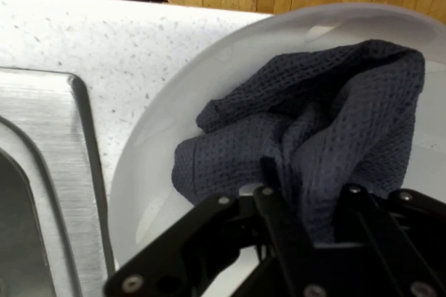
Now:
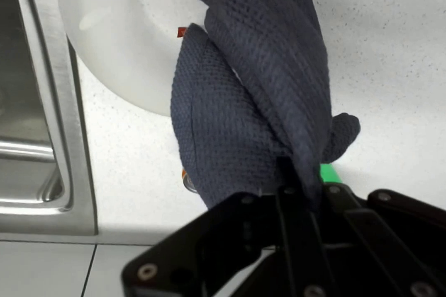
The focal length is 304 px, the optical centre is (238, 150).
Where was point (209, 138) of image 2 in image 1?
moved
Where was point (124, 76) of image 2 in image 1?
hidden
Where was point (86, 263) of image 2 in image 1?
out of view
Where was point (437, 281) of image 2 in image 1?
on the gripper
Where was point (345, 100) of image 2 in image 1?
out of view
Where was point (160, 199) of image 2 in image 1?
out of view
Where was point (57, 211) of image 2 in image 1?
out of view
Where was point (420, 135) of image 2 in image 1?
out of view
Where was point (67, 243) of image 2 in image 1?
out of view
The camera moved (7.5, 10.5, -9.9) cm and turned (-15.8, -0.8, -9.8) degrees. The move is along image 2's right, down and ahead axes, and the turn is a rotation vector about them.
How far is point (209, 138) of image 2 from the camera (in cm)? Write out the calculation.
In image 1: it moved, so can't triangulate
Estimated depth ≈ 18.2 cm
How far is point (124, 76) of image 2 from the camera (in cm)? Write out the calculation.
In image 1: hidden, so can't triangulate
Estimated depth ≈ 35.0 cm
